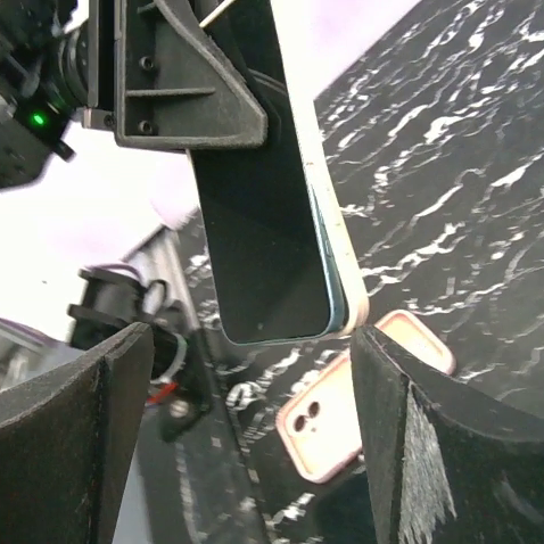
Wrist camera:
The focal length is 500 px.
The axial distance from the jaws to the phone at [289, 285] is 4.5 cm.
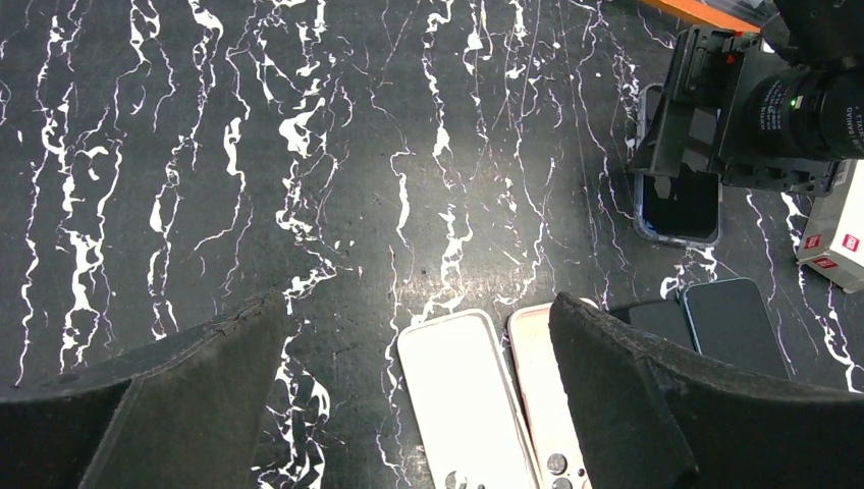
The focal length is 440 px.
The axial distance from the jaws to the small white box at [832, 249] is 14.6 cm.
